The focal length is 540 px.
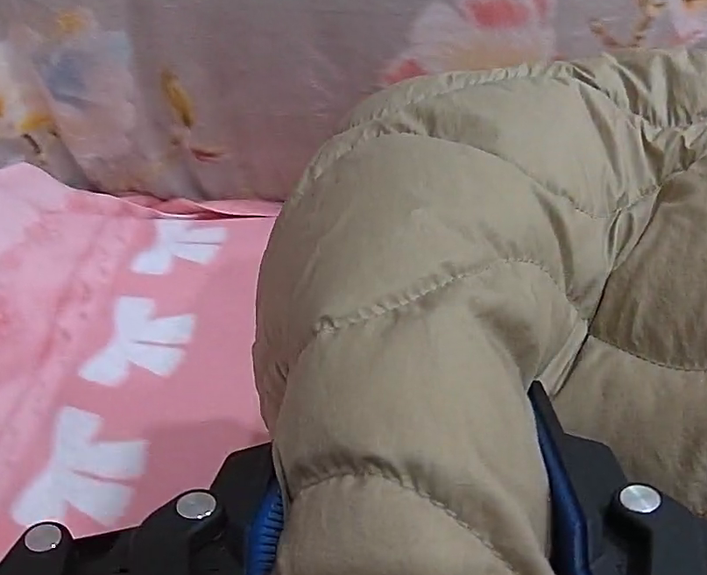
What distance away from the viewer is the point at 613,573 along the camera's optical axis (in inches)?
2.56

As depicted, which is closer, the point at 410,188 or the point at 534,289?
the point at 534,289

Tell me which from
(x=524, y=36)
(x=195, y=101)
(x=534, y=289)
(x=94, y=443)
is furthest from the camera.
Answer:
(x=195, y=101)

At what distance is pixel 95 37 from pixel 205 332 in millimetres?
330

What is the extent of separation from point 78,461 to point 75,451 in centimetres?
1.0

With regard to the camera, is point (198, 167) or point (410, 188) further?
point (198, 167)

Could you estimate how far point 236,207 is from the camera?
25.27 inches

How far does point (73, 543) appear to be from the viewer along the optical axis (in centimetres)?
7.3

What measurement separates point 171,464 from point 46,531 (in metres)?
0.320

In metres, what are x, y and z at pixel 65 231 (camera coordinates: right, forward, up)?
(-0.322, 0.537, 0.057)

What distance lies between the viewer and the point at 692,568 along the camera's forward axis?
0.190ft

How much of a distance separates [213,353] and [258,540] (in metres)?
0.402

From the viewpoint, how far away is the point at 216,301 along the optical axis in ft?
1.693

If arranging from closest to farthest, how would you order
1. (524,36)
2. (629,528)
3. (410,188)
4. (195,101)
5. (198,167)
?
(629,528) < (410,188) < (524,36) < (195,101) < (198,167)

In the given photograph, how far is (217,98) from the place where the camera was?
1.759ft

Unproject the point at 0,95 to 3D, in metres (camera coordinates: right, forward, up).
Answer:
(-0.429, 0.514, 0.217)

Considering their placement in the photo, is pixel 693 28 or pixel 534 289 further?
pixel 693 28

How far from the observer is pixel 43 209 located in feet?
1.796

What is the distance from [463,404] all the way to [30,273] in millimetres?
516

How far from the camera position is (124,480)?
350 mm

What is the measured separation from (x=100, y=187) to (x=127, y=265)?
0.157 m

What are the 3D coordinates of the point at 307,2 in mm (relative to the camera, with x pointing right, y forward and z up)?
(-48, 456, 265)

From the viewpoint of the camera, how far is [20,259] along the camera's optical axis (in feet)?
1.553
